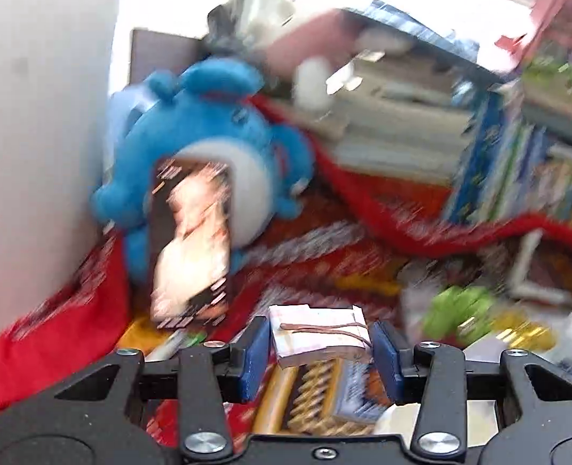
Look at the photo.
What distance is pixel column 487, row 259 from the camera at in meters? No need to be exact. Digits only.
0.55

From where this photo was taken, how far away is pixel column 537, row 385 in meters? No need to be exact. Digits only.
0.08

Depth reading at pixel column 96, row 64 in meters? No need to be exact. Digits only.
0.32

I'm trying to figure out how much farther back pixel column 273, row 134 is than pixel column 336, row 424. Any idea in meters? No need to be exact. Digits only.
0.19

Can you tell me which is farther away, pixel column 469, row 253 or pixel column 331, row 393?
pixel column 469, row 253

What's the straight distance from pixel column 273, row 134 over to pixel column 96, row 64 in meters? No need to be exact. Digits only.
0.23

Distance from pixel column 331, row 393 to pixel column 537, row 385 in meters? No need to be exact. Digits only.
0.26

